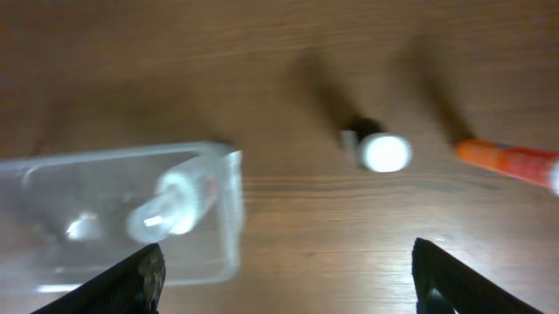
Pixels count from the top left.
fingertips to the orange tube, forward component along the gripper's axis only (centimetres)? 13.2 centimeters
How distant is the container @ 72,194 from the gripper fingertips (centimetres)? 38.7 centimeters
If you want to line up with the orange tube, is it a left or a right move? Right
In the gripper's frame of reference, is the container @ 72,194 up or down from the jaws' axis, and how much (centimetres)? Down by 13.0 centimeters
